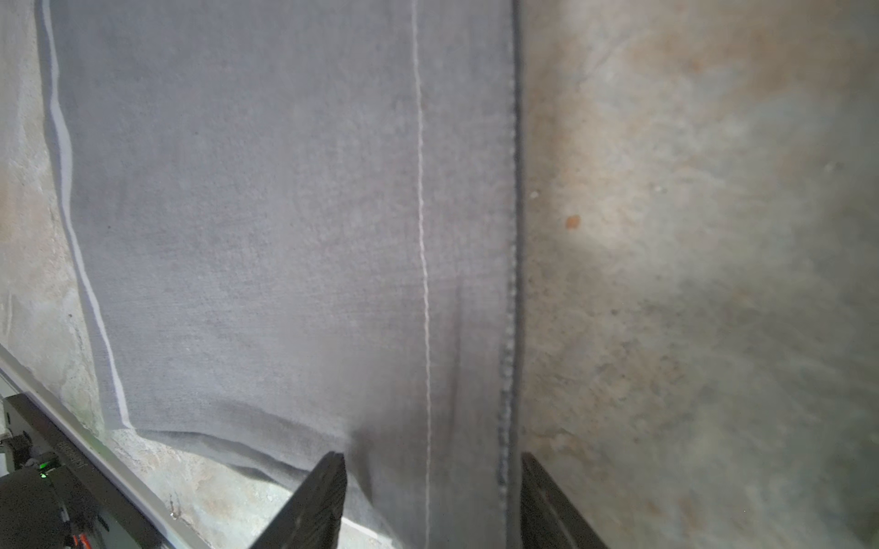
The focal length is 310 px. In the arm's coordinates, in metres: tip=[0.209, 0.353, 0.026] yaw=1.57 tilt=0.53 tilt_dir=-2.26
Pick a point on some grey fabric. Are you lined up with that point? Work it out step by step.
Grey fabric: pixel (239, 115)
Going straight down, the gripper lands at: (448, 433)
Error right in the picture ~ -0.062 m
Error up in the picture ~ 0.098 m
Picture right, in the arm's axes = (cos(yaw), sin(yaw)) = (cos(1.57), sin(1.57)) = (0.001, 1.000)
Picture up, in the arm's axes = (-sin(yaw), cos(yaw)) = (-1.000, 0.001)
Move = error right * picture right + error up * picture up = -0.062 * (0.001, 1.000) + 0.098 * (-1.000, 0.001) = (-0.098, -0.062) m
Target = tip + move = (0.209, 0.353) + (-0.098, -0.062) = (0.111, 0.291) m
Length of the move = sqrt((-0.098)**2 + (-0.062)**2) = 0.116 m
Lined up (within 0.02 m)? 0.116 >= 0.02, so no
